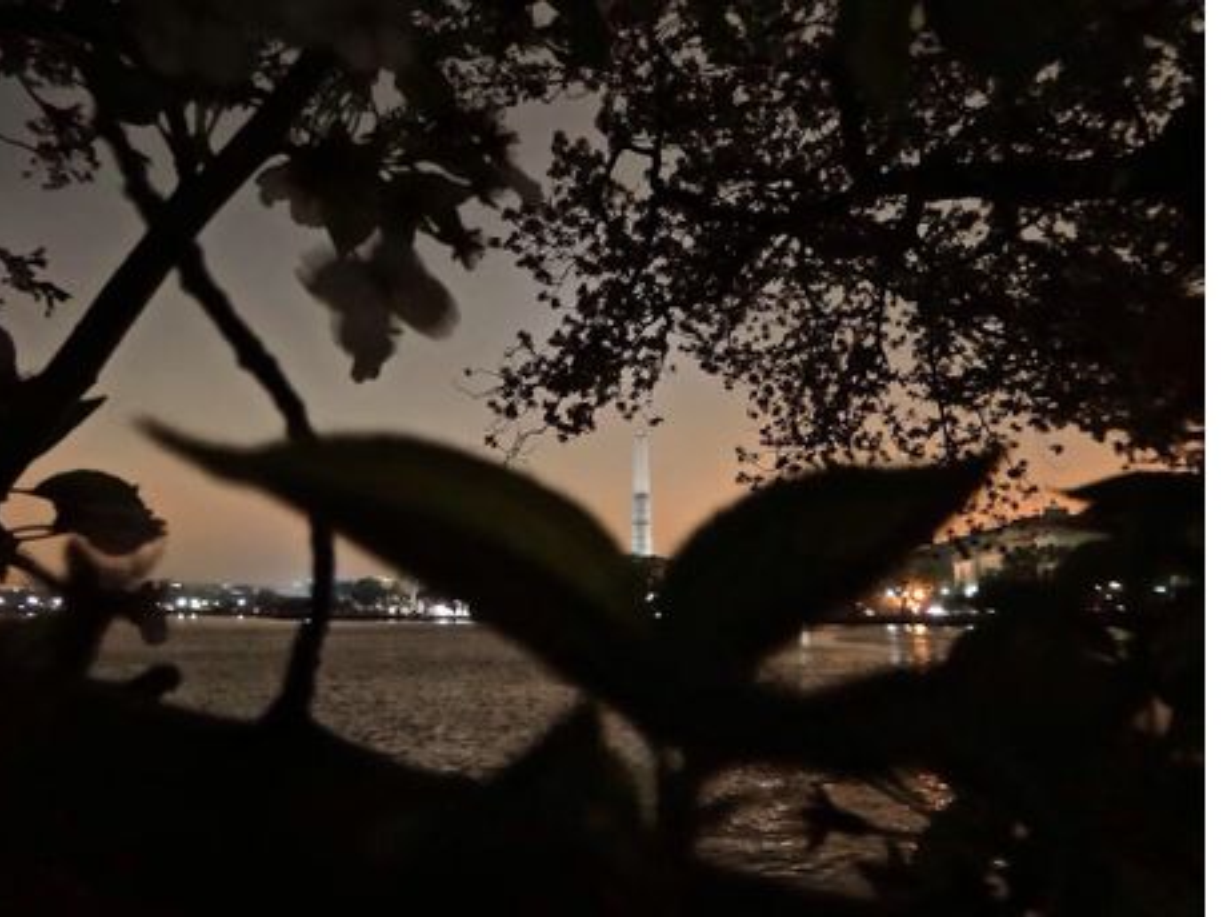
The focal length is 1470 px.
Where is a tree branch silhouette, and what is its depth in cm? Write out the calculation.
Location: (278, 395)
Edges: (102, 113), (310, 705)
Size in the image = sqrt((310 - 102)**2 + (705 - 113)**2) = 627 px
Real size ~ 18.0 cm
Distance = focal length * real size / size in the image = 1470 * 18.0 / 627 = 42.2 cm
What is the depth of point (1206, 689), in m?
0.536
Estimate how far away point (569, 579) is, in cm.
34.7
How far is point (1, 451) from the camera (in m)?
0.513
